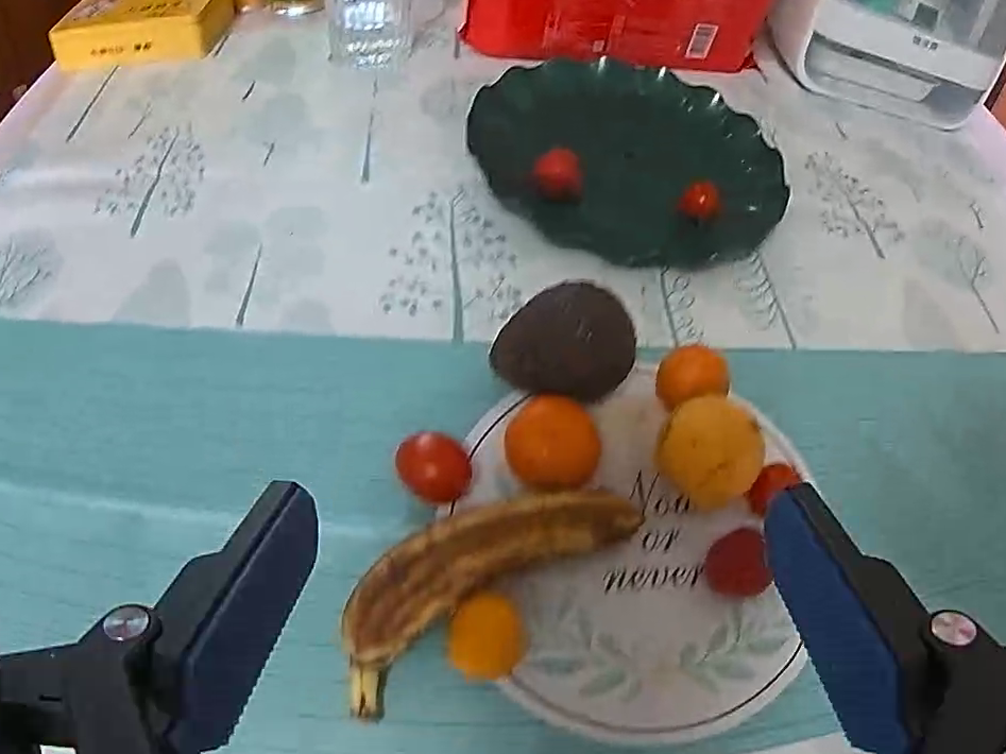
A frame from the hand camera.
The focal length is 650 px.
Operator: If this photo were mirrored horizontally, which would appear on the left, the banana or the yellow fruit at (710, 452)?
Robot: The yellow fruit.
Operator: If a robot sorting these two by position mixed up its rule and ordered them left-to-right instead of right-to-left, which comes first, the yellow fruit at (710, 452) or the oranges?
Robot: The oranges.
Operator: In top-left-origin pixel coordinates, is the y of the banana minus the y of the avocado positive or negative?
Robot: Positive.
